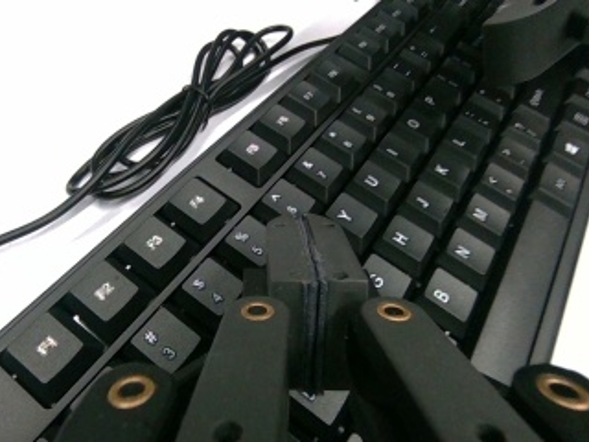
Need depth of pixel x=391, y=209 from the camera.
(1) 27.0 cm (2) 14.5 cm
2
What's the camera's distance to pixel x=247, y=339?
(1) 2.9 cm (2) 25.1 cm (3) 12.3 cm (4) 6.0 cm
4
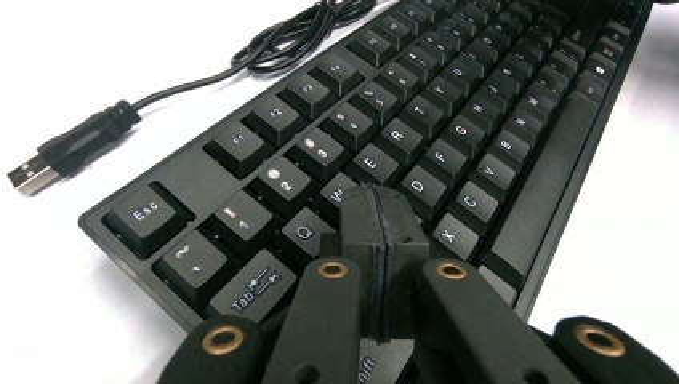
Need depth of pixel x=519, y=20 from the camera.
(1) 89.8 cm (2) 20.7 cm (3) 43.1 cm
2
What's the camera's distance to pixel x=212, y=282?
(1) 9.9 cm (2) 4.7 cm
1
